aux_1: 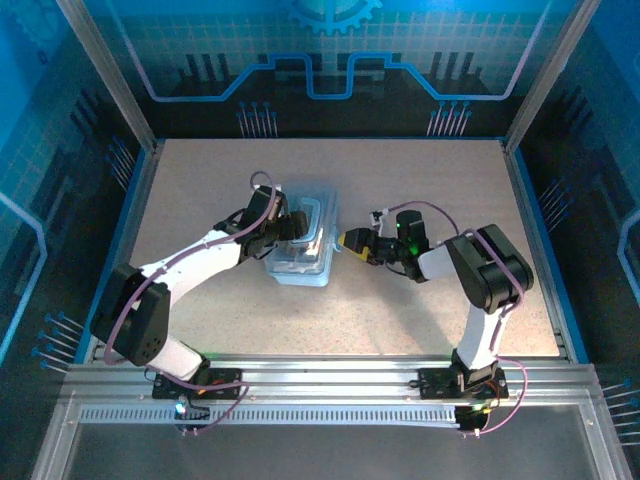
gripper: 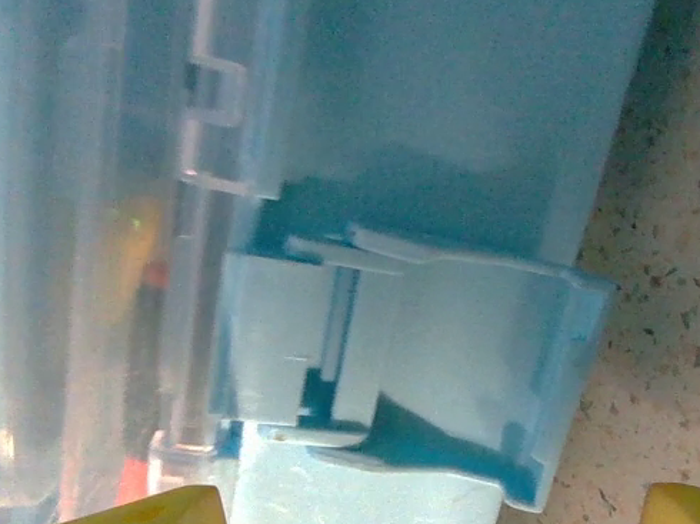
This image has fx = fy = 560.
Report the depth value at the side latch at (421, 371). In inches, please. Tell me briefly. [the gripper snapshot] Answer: The range from the camera to the side latch at (421, 371) is 4.0 inches.
